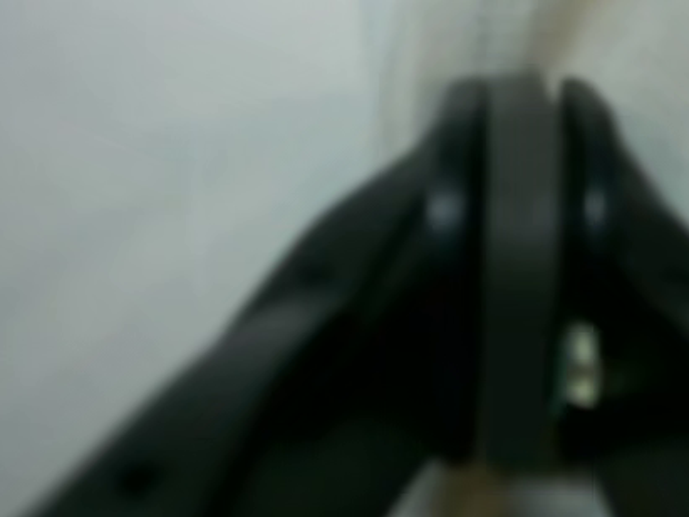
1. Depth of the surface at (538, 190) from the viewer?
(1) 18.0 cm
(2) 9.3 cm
2
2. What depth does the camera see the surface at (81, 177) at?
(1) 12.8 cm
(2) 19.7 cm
1
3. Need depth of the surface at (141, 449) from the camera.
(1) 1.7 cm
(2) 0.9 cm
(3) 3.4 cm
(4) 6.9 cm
4
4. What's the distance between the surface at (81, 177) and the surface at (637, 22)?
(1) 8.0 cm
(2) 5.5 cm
1
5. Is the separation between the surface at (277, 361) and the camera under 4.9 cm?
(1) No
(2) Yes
1
